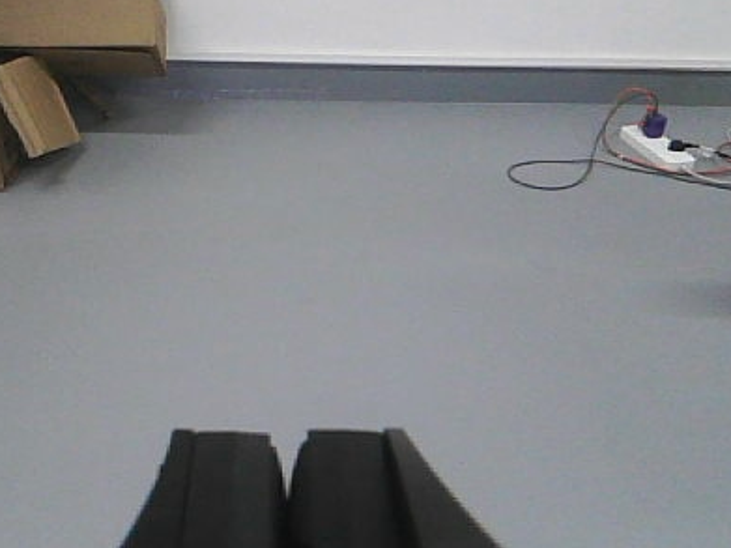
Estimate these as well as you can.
Note to self: check how much farther point (245,245) is from the camera than point (219,335).
0.26 m
Is point (414,466) more than 0.06 m from where the picture was taken? (yes/no)
yes
Is the distance from the camera to point (4,193) greater than the distance to point (483,333)? (yes/no)
yes
Give me the depth of point (135,113).
2.41 m
I need to know if point (673,288) is closer than 0.82 m to the camera. (yes/no)
no
